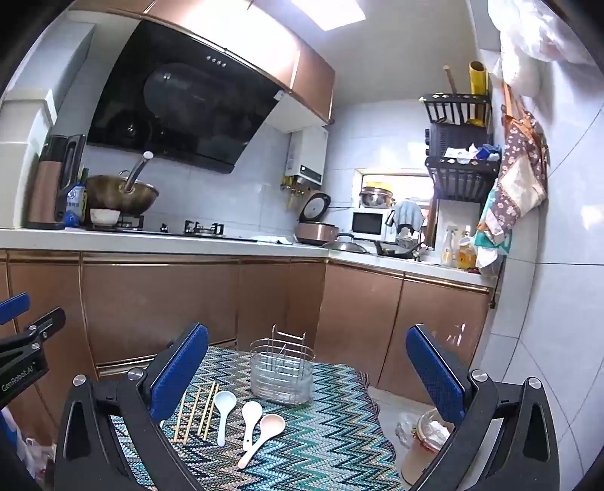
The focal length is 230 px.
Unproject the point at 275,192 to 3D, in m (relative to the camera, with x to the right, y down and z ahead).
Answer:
(-0.239, -0.488, 1.688)

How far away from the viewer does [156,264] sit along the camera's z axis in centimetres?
57.4

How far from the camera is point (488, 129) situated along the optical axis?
0.812 meters

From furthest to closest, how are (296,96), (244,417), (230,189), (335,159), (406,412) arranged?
(335,159)
(230,189)
(296,96)
(406,412)
(244,417)

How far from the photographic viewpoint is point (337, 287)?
1.284 metres

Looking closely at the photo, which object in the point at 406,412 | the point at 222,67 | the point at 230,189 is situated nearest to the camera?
the point at 222,67

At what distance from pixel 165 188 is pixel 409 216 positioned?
4.758 ft

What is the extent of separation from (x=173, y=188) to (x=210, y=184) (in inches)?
9.54

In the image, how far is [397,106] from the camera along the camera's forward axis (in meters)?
1.596

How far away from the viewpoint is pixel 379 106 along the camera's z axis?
5.545ft

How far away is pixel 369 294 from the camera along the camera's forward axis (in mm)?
1170

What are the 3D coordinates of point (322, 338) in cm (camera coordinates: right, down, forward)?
(8.9, 48.3, 133.3)

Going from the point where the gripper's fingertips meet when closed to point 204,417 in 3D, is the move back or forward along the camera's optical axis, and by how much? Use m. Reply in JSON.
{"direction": "forward", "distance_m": 0.234}

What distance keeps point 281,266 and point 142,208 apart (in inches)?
25.29

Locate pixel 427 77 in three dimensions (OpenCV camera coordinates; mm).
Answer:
(901, -1345, 1170)

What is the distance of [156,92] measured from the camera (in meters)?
0.622

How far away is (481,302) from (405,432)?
0.697 metres

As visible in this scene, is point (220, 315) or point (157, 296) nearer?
point (157, 296)

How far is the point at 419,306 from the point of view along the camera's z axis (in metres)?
1.016

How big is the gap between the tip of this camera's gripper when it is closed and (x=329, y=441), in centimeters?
40.3

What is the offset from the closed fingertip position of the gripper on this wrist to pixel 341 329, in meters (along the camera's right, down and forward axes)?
(0.189, 0.368, 1.133)

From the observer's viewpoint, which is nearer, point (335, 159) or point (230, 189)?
point (230, 189)

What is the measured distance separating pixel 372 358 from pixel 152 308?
3.517 feet

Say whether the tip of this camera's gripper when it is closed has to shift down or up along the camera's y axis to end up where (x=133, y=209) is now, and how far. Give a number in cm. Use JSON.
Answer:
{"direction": "up", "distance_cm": 20.8}

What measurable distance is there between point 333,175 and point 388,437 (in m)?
1.926

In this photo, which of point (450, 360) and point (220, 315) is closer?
point (450, 360)

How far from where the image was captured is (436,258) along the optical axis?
1.443m
